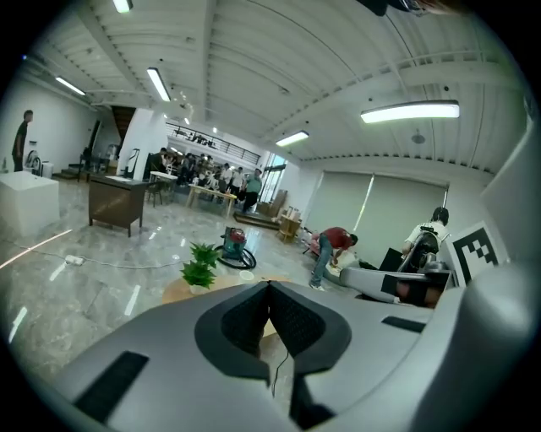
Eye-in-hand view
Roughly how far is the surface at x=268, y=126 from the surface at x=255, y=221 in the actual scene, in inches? 112.9 in
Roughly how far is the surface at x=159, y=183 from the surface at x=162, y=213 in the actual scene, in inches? 32.4 in
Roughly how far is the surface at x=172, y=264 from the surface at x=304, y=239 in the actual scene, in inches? 127.8 in
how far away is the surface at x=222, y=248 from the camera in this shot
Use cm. 204.5 cm
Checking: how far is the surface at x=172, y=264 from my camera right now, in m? 1.266 m
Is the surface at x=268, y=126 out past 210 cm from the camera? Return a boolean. True
